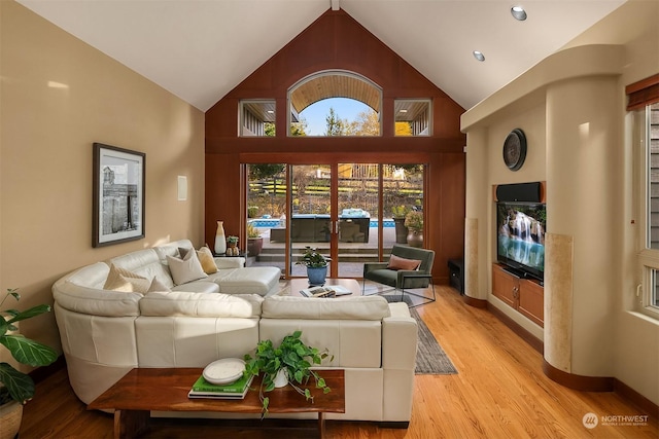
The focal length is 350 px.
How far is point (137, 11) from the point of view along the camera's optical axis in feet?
11.6

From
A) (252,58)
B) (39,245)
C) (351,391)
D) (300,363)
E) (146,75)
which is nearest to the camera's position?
(300,363)

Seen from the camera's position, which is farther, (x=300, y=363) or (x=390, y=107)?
(x=390, y=107)

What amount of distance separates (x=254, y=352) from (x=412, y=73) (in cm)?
570

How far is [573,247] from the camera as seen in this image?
288 cm

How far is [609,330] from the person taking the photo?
2842 mm

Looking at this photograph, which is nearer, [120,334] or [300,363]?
[300,363]

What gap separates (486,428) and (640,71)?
9.12ft

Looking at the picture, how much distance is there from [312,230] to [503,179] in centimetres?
334

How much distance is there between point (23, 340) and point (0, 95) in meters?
1.87

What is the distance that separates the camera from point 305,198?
6566 millimetres

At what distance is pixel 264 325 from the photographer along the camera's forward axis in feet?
7.31

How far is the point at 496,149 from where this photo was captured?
4754 mm

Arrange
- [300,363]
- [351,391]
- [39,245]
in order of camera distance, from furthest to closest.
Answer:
1. [39,245]
2. [351,391]
3. [300,363]

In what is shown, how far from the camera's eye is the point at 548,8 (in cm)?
318

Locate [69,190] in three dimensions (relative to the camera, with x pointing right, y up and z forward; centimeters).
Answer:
(-246, 27, 335)

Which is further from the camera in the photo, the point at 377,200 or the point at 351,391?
the point at 377,200

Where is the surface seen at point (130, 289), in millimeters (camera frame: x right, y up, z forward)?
(-1739, -611, 3094)

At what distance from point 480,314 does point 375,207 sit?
2.61m

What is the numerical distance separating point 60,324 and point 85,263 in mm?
1228

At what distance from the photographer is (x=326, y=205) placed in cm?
657

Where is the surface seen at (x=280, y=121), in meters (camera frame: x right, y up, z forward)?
(-0.89, 1.77, 6.41)

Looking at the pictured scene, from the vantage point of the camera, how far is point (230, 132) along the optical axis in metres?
6.46
